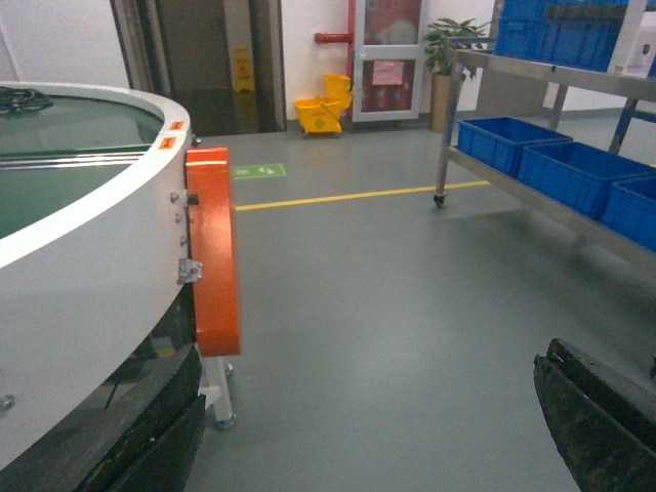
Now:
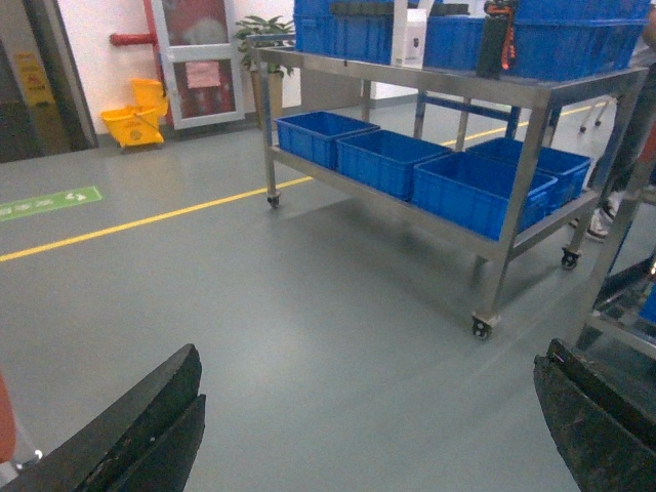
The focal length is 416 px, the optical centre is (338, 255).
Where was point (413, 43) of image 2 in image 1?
[642, 50]
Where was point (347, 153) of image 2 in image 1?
[533, 161]
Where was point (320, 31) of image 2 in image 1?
[527, 34]
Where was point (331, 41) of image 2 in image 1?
[537, 45]
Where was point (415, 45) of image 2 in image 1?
[644, 52]
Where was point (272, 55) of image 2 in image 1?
[471, 58]
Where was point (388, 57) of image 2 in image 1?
[606, 64]
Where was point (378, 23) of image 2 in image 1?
[601, 27]
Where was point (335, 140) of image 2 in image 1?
[522, 147]
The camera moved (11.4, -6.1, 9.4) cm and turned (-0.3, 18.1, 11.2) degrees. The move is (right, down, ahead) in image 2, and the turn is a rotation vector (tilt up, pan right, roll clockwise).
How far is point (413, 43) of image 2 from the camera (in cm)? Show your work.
In image 1: (642, 50)
Lens distortion: small
Without the rotation = (642, 50) rotated by (0.3, -18.1, -11.2) degrees = (438, 40)
Shift in x = 438 - 413 = 25 px
Pixels from centre = 438 - 338 = 100 px
Depth = (focal length * move right - pixels from centre * move ahead) / shift = (416 * 11.4 - 100 * 9.4) / 25 = (4742.4 - 940) / 25 = 3802.4 / 25 = 152.1 cm
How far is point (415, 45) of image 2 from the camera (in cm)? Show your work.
In image 1: (644, 52)
Lens distortion: small
Without the rotation = (644, 52) rotated by (0.3, -18.1, -11.2) degrees = (440, 42)
Shift in x = 440 - 415 = 25 px
Pixels from centre = 440 - 338 = 102 px
Depth = (focal length * move right - pixels from centre * move ahead) / shift = (416 * 11.4 - 102 * 9.4) / 25 = (4742.4 - 958.8) / 25 = 3783.6 / 25 = 151.3 cm
